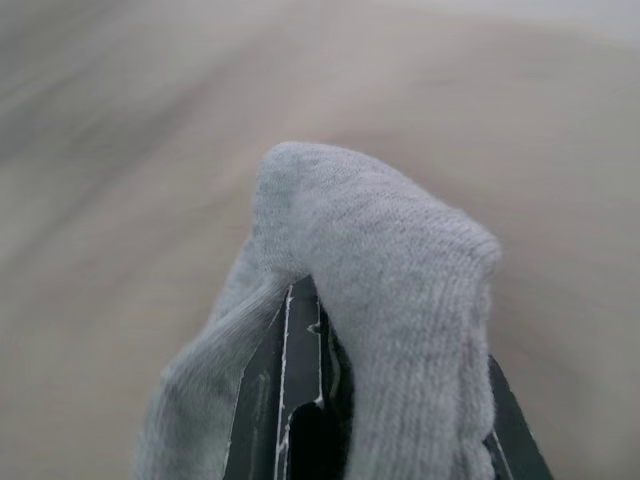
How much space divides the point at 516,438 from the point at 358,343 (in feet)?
0.08

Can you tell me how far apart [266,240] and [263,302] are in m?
0.02

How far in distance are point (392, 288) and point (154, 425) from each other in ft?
0.20

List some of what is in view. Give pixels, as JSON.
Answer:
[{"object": "table", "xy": [121, 150]}]

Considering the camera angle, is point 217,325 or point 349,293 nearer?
point 349,293

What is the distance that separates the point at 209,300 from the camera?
0.12 meters

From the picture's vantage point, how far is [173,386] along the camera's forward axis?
8.8cm

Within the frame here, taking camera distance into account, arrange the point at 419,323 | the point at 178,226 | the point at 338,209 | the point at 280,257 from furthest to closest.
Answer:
the point at 178,226 > the point at 280,257 > the point at 338,209 > the point at 419,323

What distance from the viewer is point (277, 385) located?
0.201ft

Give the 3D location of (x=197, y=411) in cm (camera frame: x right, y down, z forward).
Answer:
(-2.7, 3.8, 8.6)

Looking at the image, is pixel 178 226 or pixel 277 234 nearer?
pixel 277 234

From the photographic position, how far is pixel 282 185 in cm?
11.5

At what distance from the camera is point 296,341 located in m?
0.07

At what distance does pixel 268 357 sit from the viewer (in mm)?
65

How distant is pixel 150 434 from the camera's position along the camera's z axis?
84mm

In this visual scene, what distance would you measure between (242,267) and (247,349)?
0.03 metres

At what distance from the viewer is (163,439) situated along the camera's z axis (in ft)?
0.27

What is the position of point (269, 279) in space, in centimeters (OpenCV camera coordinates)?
(-1.3, 1.1, 10.4)
